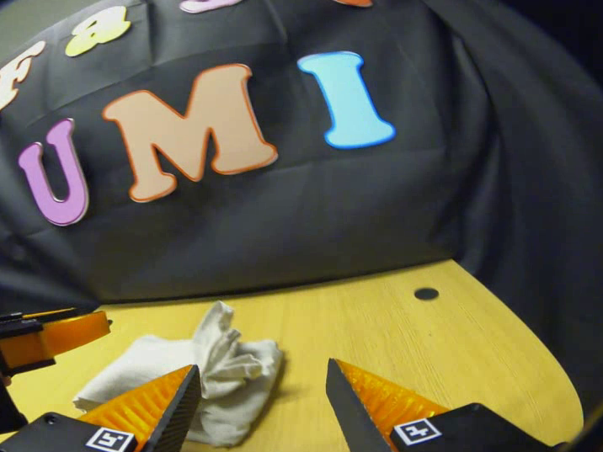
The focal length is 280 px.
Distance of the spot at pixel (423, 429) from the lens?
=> About 6.1 cm from the camera.
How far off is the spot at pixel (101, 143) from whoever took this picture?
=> About 45.5 cm from the camera.
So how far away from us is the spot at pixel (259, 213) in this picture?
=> Looks like 56.6 cm.
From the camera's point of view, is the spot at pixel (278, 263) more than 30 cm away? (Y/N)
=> Y
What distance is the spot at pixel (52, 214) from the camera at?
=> Its depth is about 45.6 cm.
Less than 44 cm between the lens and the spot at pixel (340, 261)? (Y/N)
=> N
